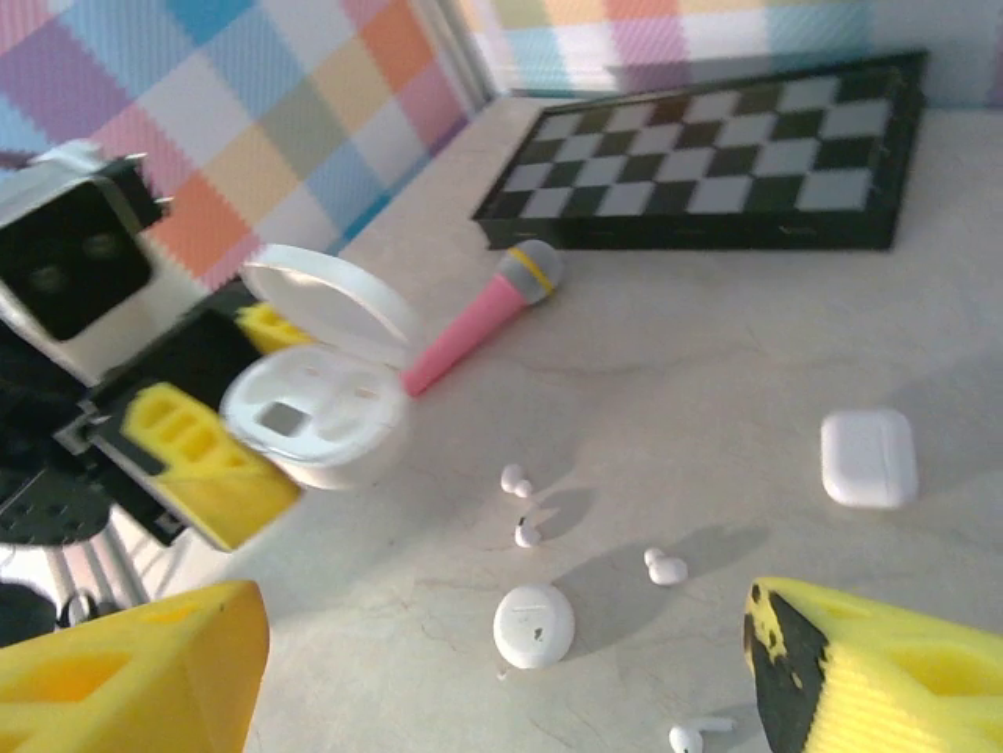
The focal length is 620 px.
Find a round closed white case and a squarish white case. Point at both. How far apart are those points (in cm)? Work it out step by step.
Round closed white case: pixel (533, 623), depth ~ 35.6 cm
Squarish white case: pixel (867, 457), depth ~ 33.1 cm
Offset across the image ~ 20.5 cm
Depth offset = 35.6 - 33.1 = 2.5 cm
Distance = sqrt(offset across the image**2 + depth offset**2) = sqrt(20.5**2 + 2.5**2) = 20.7 cm
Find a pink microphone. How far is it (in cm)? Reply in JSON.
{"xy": [480, 319], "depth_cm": 53.3}
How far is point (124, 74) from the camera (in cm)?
61.5
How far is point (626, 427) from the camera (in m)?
0.435
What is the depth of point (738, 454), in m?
0.387
